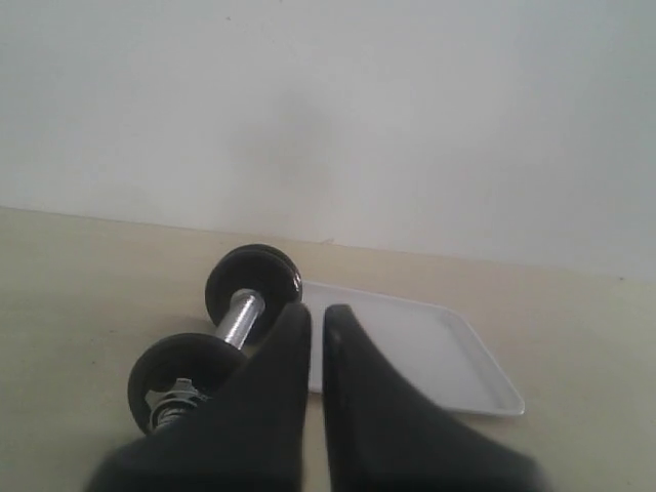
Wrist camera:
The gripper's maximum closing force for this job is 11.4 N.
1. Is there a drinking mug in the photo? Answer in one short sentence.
No, there is no drinking mug in the photo.
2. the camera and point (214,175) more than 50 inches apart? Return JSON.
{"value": false}
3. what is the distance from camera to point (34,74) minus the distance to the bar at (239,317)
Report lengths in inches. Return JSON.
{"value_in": 5.2}
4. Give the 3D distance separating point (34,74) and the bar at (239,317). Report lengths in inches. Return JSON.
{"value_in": 14.6}
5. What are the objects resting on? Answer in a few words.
A plain, light tan surface.
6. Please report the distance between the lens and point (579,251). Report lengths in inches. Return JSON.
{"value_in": 38.4}
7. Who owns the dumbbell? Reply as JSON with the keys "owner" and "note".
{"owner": null, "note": "The photo can't show who owns the dumbbell."}
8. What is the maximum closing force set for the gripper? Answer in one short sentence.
The maximum closing force is 11.4 N.
